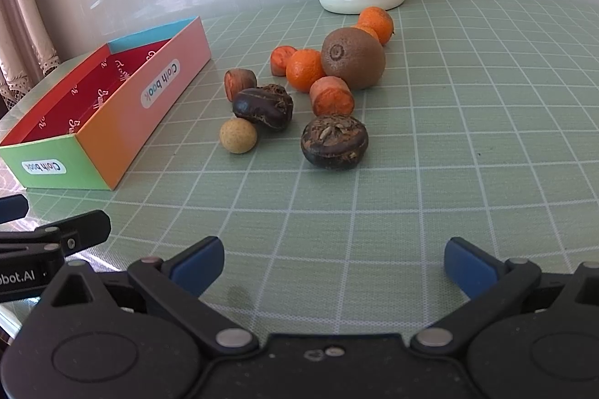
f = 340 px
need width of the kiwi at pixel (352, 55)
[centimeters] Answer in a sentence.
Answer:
That'd be about 5.2 centimeters.
